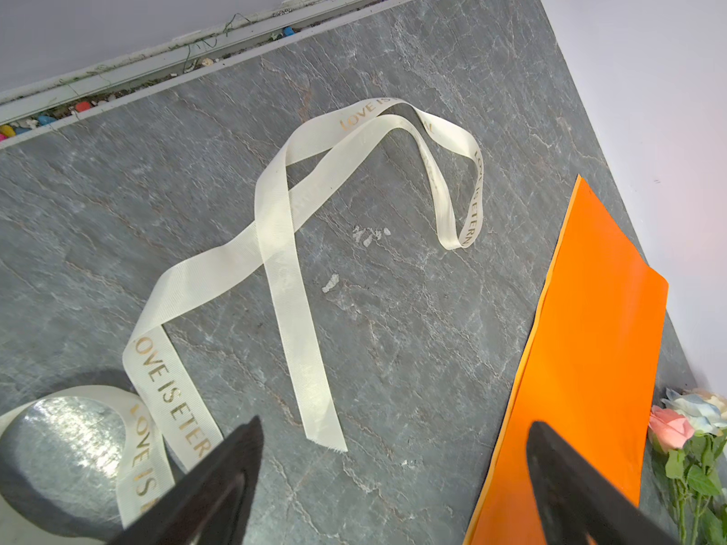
depth of the point at <690, 112> ... 38 cm
the point at <423, 87> observed depth ... 31 cm
depth reading for the point at <701, 128> ... 38 cm
the point at <233, 313> depth ... 22 cm
the point at <697, 242>–the point at <204, 158> distance ... 68 cm
